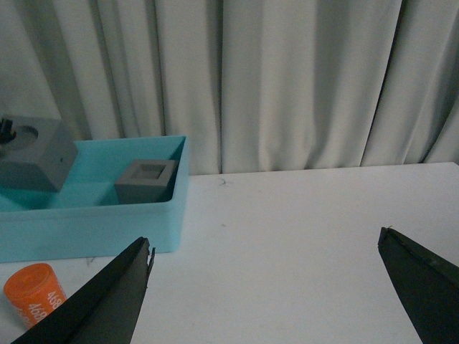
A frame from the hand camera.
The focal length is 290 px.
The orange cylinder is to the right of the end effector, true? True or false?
False
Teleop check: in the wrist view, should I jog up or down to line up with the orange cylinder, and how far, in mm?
Down 188 mm
